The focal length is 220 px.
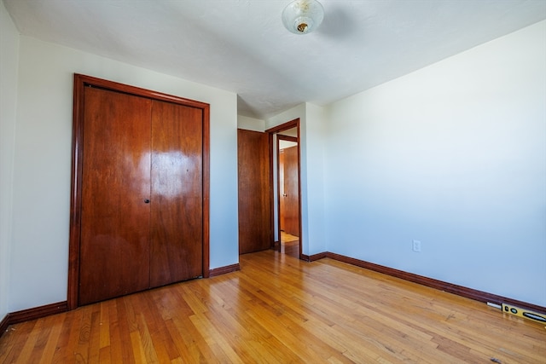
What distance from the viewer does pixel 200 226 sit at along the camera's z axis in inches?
106

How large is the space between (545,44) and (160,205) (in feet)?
12.3

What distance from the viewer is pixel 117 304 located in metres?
2.04

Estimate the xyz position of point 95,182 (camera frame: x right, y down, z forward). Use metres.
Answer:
(-1.68, 0.00, 2.10)

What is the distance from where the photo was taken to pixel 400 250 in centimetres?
262

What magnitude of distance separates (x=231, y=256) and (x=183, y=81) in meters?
2.25

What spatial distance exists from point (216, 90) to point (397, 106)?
2274 mm

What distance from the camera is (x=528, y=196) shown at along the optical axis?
1830mm

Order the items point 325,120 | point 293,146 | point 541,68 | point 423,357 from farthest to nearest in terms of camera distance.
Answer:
point 293,146 > point 325,120 > point 541,68 > point 423,357

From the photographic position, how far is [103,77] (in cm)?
216

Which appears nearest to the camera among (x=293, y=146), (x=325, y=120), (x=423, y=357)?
(x=423, y=357)

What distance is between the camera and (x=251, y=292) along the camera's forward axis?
225 centimetres

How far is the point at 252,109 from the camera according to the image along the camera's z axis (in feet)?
12.0

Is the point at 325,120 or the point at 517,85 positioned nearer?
the point at 517,85

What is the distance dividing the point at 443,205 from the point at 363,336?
1587 millimetres

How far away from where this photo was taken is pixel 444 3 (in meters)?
1.57

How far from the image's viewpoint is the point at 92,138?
2092 mm

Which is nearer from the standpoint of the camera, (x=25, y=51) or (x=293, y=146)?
(x=25, y=51)

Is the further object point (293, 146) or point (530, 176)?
point (293, 146)

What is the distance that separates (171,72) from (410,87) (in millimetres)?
2733

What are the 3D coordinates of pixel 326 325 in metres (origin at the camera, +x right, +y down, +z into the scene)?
(0.41, 1.10, 1.69)

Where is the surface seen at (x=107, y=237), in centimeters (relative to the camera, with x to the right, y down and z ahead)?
(-160, 54, 213)

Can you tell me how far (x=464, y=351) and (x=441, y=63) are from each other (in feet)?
8.33
